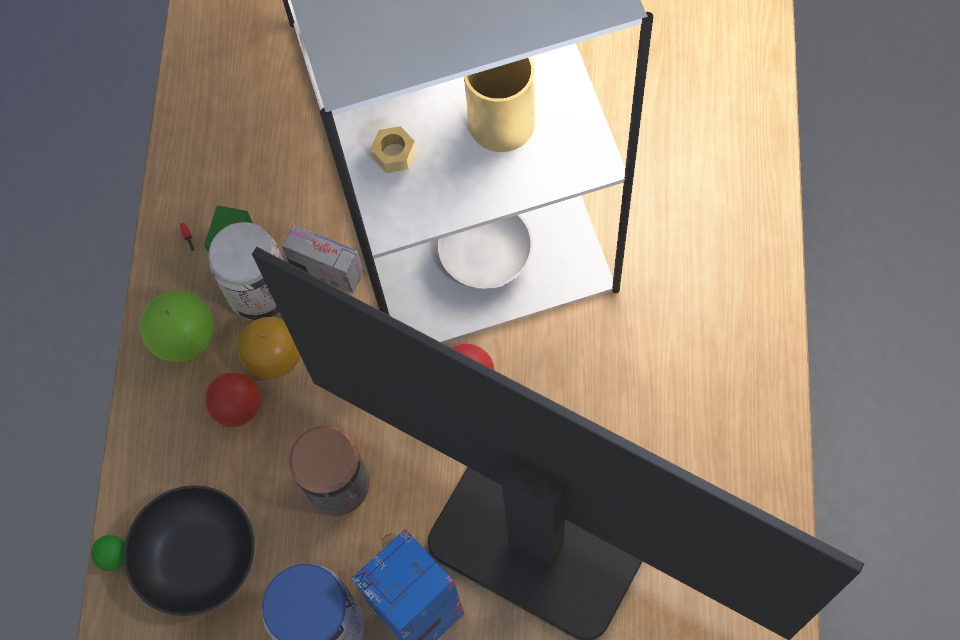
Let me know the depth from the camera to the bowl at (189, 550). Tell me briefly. Somewhere near 1.58 metres.
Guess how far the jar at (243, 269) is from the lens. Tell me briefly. Approximately 1.57 metres.
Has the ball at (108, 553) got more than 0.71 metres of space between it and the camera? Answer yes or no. Yes
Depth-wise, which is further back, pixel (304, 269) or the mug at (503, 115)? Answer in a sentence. Pixel (304, 269) is farther.
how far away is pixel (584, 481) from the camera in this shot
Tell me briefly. Estimated at 1.27 metres.
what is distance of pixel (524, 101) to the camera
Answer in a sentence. Pixel (524, 101) sits about 1.34 metres away.
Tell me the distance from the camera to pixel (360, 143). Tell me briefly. Roughly 1.43 metres from the viewpoint.
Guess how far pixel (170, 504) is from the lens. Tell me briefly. Somewhere near 1.58 metres.
